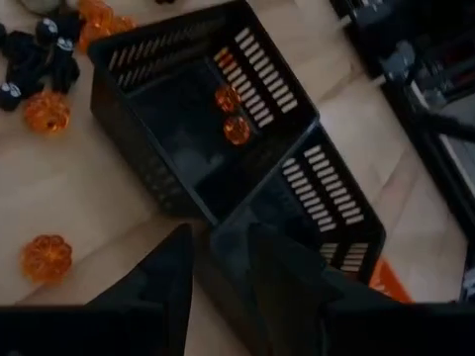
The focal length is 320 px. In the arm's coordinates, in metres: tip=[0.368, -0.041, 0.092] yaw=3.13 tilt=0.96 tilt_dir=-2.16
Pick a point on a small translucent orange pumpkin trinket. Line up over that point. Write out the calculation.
Small translucent orange pumpkin trinket: at (47, 260)
Going straight down, the gripper lands at: (109, 269)
Offset right in the image ≈ -0.035 m
Offset up in the image ≈ 0.001 m
Image right, in the arm's axes = (cos(yaw), sin(yaw)) = (cos(3.13), sin(3.13)) = (-1.000, 0.012)
Image up, in the arm's axes = (-sin(yaw), cos(yaw)) = (-0.012, -1.000)
Move = offset right * image right + offset up * image up = -0.035 * (-1.000, 0.012) + 0.001 * (-0.012, -1.000) = (0.035, -0.001) m
New position = tip + move = (0.368, -0.041) + (0.035, -0.001) = (0.403, -0.042) m
Length of the move = sqrt(0.035^2 + (-0.001)^2) = 0.035 m
Already lined up (within 0.02 m)? 0.035 >= 0.02, so no
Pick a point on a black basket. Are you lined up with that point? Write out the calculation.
Black basket: at (166, 62)
Going straight down, the gripper lands at: (109, 269)
Offset right in the image ≈ 0.018 m
Offset up in the image ≈ 0.144 m
Image right, in the arm's axes = (cos(yaw), sin(yaw)) = (cos(3.13), sin(3.13)) = (-1.000, 0.012)
Image up, in the arm's axes = (-sin(yaw), cos(yaw)) = (-0.012, -1.000)
Move = offset right * image right + offset up * image up = 0.018 * (-1.000, 0.012) + 0.144 * (-0.012, -1.000) = (-0.020, -0.144) m
New position = tip + move = (0.368, -0.041) + (-0.020, -0.144) = (0.348, -0.185) m
Length of the move = sqrt((-0.020)^2 + (-0.144)^2) = 0.145 m
Lined up (within 0.02 m)? 0.145 >= 0.02, so no
